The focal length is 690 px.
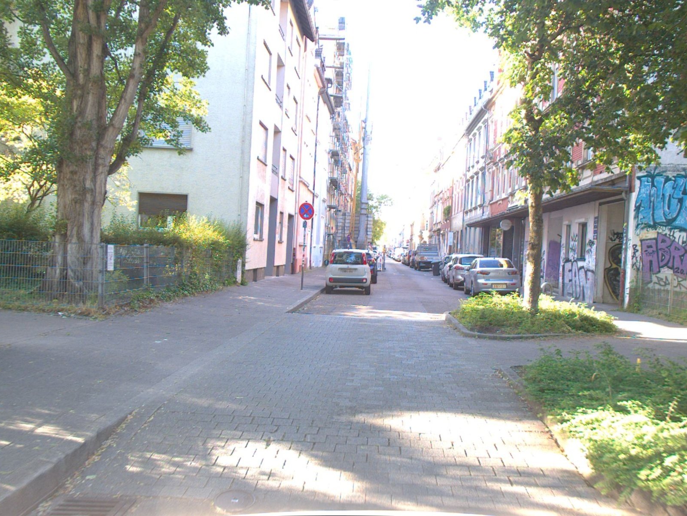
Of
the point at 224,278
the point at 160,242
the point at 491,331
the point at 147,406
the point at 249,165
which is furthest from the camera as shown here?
the point at 249,165

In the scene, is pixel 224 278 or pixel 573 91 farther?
pixel 224 278

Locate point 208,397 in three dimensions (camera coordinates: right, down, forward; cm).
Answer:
(-124, 122, 636)

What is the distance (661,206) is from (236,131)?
13.5 meters

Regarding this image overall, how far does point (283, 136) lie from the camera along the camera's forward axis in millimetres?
30857

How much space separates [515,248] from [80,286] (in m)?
27.7

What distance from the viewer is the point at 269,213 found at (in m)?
27.8

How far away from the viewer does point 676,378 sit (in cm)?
613

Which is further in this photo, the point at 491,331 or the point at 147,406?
the point at 491,331

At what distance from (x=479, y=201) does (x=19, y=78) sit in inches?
1662

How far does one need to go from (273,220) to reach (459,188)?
1608 inches

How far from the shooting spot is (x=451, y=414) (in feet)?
20.0

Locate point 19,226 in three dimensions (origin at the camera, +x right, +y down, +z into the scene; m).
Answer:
(-7.55, -0.70, 16.05)

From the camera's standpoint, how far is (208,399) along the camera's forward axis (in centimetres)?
630

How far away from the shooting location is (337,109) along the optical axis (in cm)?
6236

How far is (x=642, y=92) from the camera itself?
8.13 metres

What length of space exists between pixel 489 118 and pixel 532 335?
4009 cm

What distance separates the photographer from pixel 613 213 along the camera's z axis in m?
24.0

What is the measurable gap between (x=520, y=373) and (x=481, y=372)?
0.55 metres

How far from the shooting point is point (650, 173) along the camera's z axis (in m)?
20.7

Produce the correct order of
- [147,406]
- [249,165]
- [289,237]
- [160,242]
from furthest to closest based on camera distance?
[289,237], [249,165], [160,242], [147,406]

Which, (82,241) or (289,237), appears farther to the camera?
(289,237)

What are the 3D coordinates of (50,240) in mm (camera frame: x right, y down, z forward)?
(-6700, -388, 15730)
